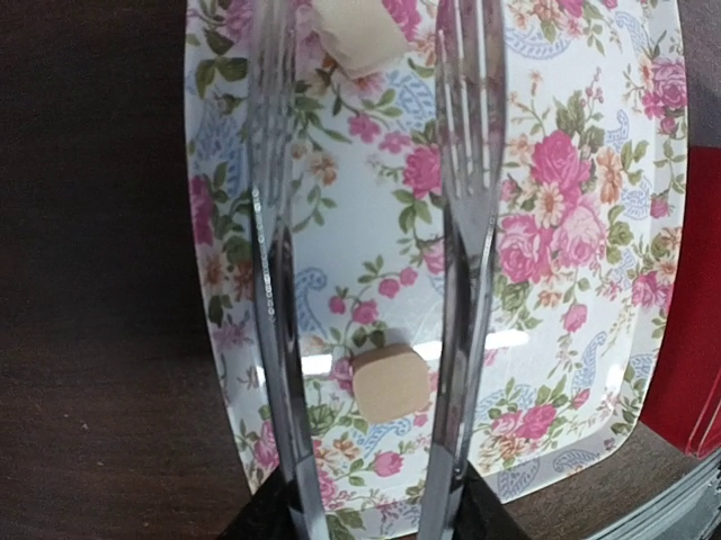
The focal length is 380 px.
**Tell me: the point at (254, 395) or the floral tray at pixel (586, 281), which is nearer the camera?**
The point at (254, 395).

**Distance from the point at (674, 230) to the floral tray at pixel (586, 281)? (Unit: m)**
About 0.063 m.

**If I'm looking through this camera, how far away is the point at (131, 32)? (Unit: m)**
About 0.085 m.

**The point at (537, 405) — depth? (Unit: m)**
About 0.166 m.

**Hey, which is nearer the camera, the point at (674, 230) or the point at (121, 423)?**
The point at (121, 423).

